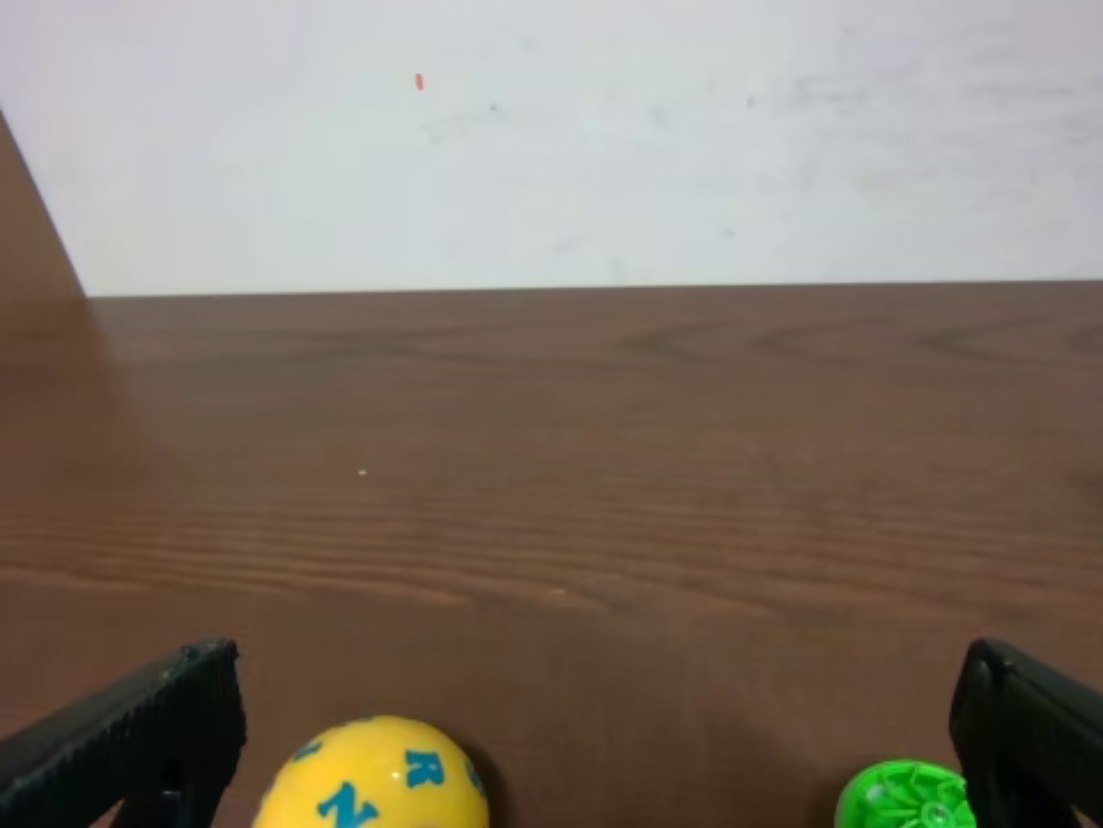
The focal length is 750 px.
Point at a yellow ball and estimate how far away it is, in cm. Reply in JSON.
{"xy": [380, 773], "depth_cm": 19.8}
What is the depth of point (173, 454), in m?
0.449
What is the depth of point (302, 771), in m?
0.202
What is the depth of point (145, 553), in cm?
37.5
